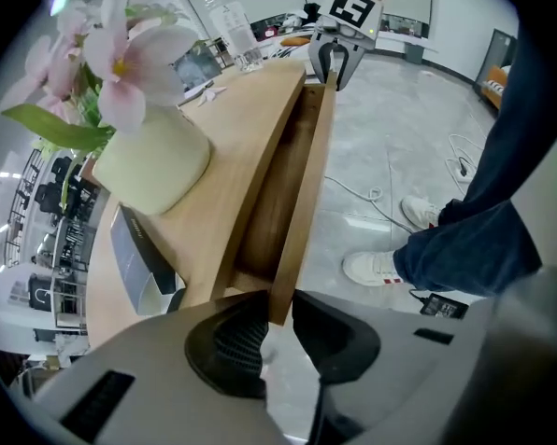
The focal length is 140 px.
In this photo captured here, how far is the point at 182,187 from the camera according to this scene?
120mm

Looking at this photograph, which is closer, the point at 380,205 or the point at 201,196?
the point at 201,196

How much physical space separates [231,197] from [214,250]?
0.144 feet

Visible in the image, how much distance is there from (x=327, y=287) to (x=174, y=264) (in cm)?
50.3

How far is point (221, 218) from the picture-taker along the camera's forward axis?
106mm

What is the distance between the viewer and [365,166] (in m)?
0.575

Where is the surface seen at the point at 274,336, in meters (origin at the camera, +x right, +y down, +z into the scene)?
(-0.018, 0.462, 0.476)

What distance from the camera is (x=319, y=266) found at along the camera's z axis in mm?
507

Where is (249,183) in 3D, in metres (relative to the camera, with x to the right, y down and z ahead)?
(-0.023, -0.031, 0.109)

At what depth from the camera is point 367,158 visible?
1.916 feet

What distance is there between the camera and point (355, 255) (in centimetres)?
45.2

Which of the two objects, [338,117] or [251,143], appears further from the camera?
[338,117]

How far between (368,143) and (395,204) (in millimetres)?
366

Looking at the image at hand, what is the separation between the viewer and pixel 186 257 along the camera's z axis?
0.342 ft

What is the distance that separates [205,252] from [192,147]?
0.099 meters

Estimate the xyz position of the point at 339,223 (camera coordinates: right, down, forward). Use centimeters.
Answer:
(24.4, 0.3, 53.4)

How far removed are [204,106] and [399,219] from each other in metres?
0.713

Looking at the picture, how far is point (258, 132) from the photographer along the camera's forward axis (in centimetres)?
12.9

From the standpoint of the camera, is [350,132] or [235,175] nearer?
[235,175]

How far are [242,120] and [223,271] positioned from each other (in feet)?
0.548

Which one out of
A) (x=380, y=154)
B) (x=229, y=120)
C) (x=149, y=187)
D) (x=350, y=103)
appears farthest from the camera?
(x=350, y=103)

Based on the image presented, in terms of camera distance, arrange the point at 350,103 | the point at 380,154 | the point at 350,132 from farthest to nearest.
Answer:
the point at 350,103 > the point at 350,132 > the point at 380,154

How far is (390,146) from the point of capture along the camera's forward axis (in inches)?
22.33
